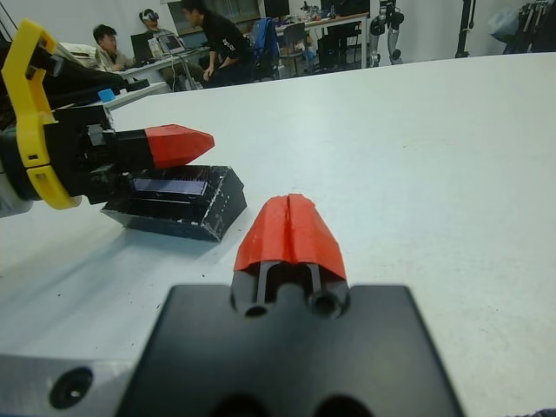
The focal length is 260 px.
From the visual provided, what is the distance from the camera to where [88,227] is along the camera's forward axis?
0.712ft

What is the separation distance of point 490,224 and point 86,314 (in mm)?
229

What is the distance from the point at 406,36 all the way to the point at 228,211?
2762 millimetres

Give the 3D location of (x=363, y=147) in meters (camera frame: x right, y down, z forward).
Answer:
(0.066, -0.067, 0.223)

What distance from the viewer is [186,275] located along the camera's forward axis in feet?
0.508

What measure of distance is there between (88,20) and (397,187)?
10.314ft

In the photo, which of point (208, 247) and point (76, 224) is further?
point (76, 224)

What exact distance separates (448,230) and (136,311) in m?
0.175

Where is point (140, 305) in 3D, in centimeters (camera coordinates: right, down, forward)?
(-8.2, 4.5, 14.6)

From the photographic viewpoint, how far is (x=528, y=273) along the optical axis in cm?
11.2

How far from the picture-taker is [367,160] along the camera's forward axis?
0.675 feet

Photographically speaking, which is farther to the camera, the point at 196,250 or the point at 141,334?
the point at 196,250

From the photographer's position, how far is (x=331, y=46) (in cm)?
213.8

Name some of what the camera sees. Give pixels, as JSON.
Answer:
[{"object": "lid", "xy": [173, 201]}]

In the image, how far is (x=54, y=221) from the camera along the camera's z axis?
0.778ft

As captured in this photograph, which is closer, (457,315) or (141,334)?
(457,315)

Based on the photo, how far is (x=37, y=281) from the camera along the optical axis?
0.585 feet

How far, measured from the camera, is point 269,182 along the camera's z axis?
210 millimetres
